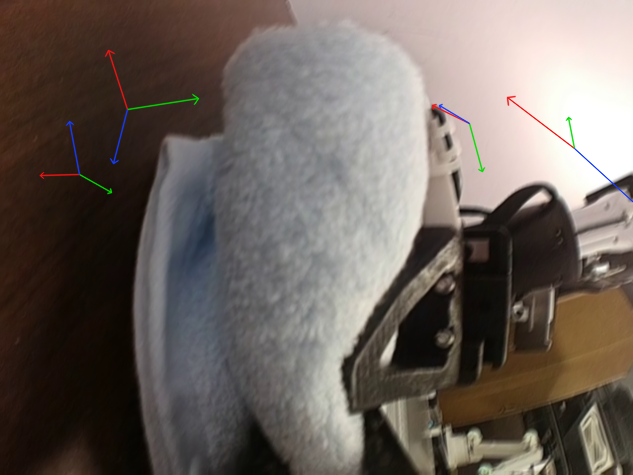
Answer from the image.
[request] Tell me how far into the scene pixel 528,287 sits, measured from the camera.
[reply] 18.0 centimetres.
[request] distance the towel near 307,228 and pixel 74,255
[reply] 5.9 centimetres.
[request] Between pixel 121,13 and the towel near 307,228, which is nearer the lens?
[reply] The towel near 307,228.
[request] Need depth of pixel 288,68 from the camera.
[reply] 6.6 centimetres.
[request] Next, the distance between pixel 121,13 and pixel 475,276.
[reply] 18.2 centimetres.
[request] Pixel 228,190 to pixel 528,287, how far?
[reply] 18.9 centimetres.
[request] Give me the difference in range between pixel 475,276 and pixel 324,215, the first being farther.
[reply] 7.0 centimetres.
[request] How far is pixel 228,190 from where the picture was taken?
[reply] 6.6 centimetres.
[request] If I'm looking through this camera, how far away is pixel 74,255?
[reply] 6.7 centimetres.
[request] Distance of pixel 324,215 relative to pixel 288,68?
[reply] 3.4 centimetres.
